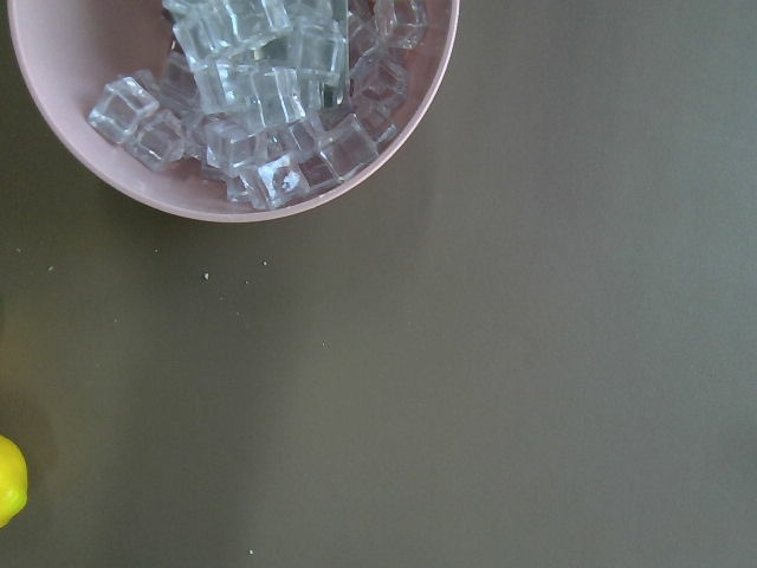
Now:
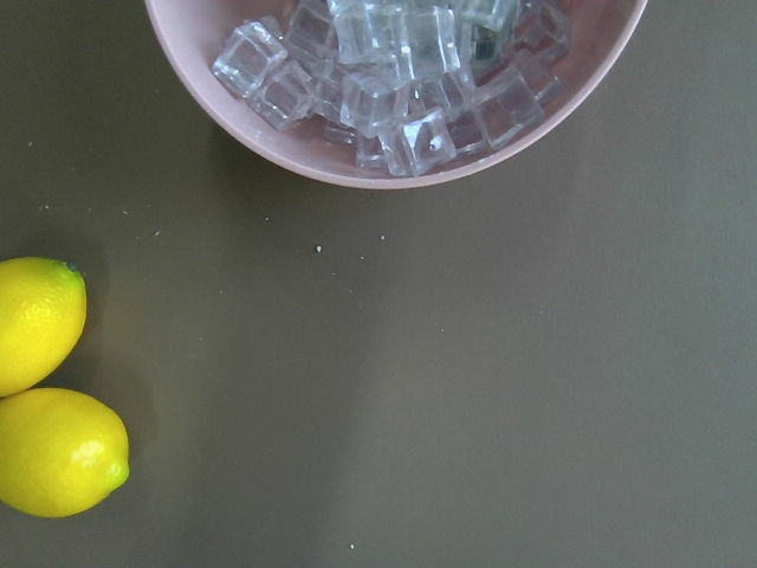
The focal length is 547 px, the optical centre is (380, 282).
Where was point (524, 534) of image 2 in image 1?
[406, 524]
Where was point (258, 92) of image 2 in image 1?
[134, 139]
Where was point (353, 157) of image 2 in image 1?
[225, 194]
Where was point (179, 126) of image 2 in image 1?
[68, 166]
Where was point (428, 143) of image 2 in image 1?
[283, 181]
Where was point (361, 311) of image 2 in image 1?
[248, 331]
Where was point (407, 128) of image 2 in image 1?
[263, 168]
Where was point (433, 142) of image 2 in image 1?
[287, 180]
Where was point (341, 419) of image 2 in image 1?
[235, 432]
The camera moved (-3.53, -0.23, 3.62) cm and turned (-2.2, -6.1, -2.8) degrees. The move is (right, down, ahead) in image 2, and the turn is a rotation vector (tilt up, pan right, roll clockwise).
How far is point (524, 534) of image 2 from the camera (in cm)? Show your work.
In image 1: (406, 524)
Lens distortion: small
Corrected for the turn = (406, 524) rotated by (2.2, 6.1, 2.8) degrees = (453, 504)
Disparity in x = 453 - 524 = -71 px
Pixels from centre = 453 - 380 = 73 px
Depth = (focal length * move right - pixels from centre * move ahead) / disparity = (547 * (-3.53) - 73 * 3.62) / (-71) = (-1930.91 - 264.26) / (-71) = -2195.17 / (-71) = 30.9 cm
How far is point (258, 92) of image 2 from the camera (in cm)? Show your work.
In image 1: (134, 139)
Lens distortion: small
Corrected for the turn = (134, 139) rotated by (2.2, 6.1, 2.8) degrees = (206, 112)
Disparity in x = 206 - 258 = -52 px
Pixels from centre = 206 - 380 = -174 px
Depth = (focal length * move right - pixels from centre * move ahead) / disparity = (547 * (-3.53) - (-174) * 3.62) / (-52) = (-1930.91 - (-629.88)) / (-52) = -1301.03 / (-52) = 25.0 cm
